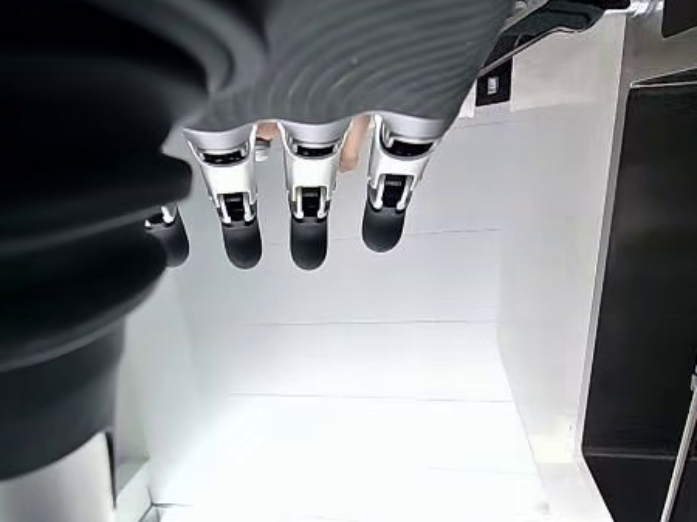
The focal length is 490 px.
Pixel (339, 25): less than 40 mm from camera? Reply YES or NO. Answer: NO.
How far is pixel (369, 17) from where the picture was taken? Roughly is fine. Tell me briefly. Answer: 77 mm, roughly.
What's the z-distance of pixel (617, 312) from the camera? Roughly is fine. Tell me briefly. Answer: 498 mm.
